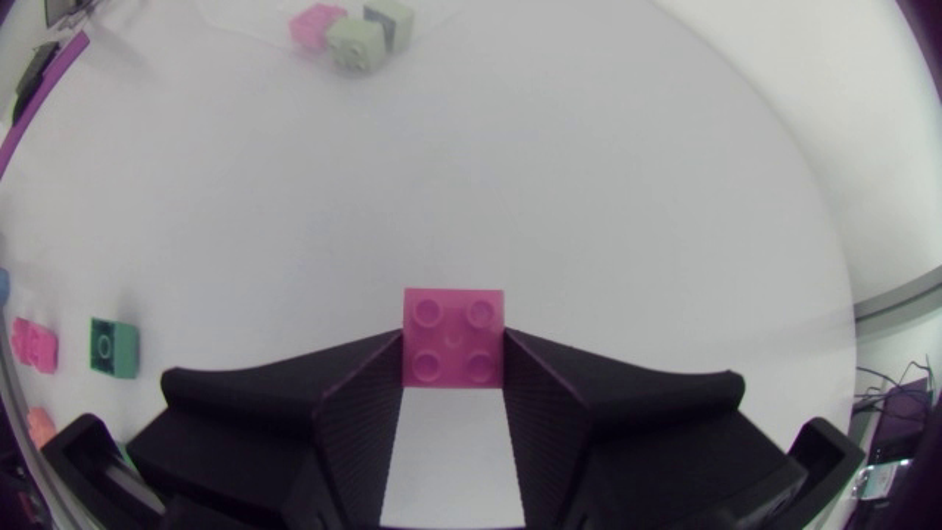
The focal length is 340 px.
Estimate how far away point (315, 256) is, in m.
0.16
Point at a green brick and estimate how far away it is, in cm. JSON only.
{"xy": [355, 36], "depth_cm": 16.7}
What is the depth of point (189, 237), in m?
0.15
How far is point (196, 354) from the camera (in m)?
0.13
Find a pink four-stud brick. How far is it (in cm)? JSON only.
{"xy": [452, 317], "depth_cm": 9.7}
